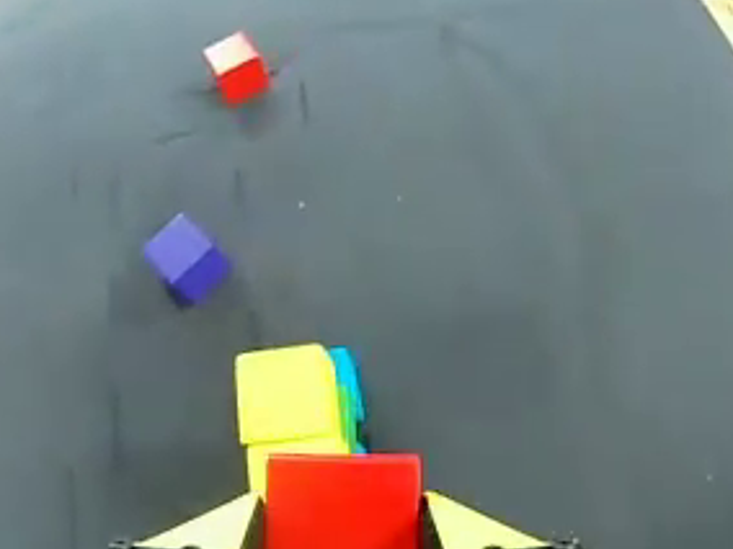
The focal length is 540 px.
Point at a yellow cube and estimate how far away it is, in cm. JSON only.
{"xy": [282, 385], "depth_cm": 17.7}
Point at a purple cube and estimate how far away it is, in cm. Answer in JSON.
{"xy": [179, 251], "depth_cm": 26.9}
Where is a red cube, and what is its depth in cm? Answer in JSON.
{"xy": [341, 514], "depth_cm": 10.2}
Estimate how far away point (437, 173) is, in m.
0.301
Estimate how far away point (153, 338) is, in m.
0.287
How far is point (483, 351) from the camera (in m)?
0.262
